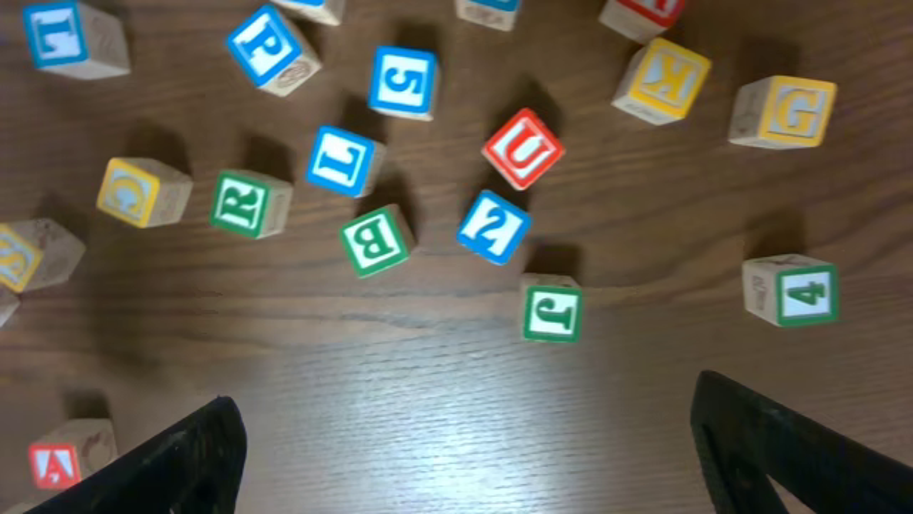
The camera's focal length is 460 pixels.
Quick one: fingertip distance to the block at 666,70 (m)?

Around 0.206 m

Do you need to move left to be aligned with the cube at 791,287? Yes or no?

No

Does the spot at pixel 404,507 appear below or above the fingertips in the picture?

Below

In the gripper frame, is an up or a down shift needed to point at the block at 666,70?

Up

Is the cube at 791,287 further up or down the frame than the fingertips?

Up

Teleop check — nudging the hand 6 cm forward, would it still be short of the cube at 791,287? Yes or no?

Yes

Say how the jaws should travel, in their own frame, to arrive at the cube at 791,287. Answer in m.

Right: 0.174 m / down: 0.042 m / forward: 0.137 m

